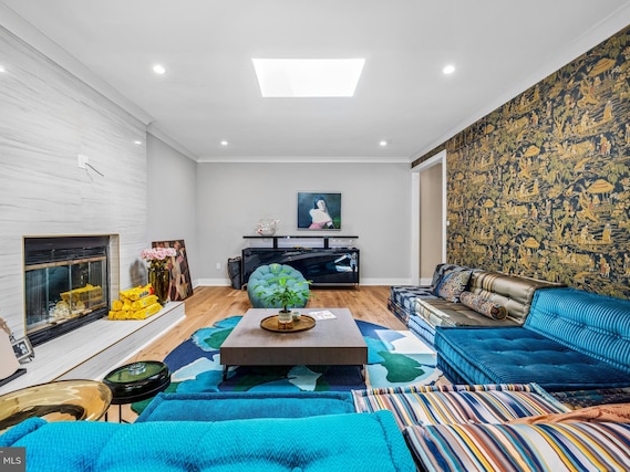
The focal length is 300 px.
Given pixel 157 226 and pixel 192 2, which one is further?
pixel 157 226

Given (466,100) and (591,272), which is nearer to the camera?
(591,272)

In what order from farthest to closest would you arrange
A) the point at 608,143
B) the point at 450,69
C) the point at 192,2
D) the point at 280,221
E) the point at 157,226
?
the point at 280,221 > the point at 157,226 > the point at 450,69 > the point at 608,143 > the point at 192,2

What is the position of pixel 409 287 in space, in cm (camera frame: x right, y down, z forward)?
(130, 72, 420)

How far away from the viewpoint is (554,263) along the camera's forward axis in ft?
8.92

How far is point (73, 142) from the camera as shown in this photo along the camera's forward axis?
8.31 feet

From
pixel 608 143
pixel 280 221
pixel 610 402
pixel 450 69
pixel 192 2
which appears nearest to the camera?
pixel 610 402

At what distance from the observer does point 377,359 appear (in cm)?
270

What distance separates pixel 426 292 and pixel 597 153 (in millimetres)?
2166

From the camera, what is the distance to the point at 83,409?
3.64 feet

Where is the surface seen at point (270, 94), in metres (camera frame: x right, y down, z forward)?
(-0.49, -1.56, 3.24)

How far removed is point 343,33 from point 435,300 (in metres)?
2.76

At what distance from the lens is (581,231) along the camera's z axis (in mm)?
2439

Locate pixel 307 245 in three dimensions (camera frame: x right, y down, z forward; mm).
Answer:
(-175, 201, 6104)

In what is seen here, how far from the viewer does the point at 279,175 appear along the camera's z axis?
6.05m

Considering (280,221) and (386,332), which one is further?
(280,221)

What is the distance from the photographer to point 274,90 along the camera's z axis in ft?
10.6

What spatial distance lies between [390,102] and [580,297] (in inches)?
99.7

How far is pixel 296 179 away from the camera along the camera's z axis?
6070mm

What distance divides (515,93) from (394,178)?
3.06 m

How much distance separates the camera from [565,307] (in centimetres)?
220

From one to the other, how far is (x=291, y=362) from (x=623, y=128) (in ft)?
9.28

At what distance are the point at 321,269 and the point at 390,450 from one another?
5.03 m
